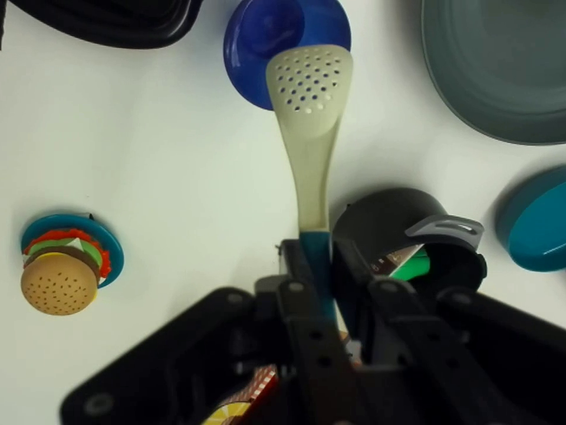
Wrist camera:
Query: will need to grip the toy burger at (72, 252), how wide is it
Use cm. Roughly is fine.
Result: 9 cm.
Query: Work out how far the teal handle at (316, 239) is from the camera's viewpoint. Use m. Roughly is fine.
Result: 0.17 m.
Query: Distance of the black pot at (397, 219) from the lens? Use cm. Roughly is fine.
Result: 37 cm.
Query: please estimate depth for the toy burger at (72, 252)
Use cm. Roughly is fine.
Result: 40 cm.
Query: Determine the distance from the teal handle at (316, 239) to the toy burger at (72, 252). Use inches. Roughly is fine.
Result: 11 in.
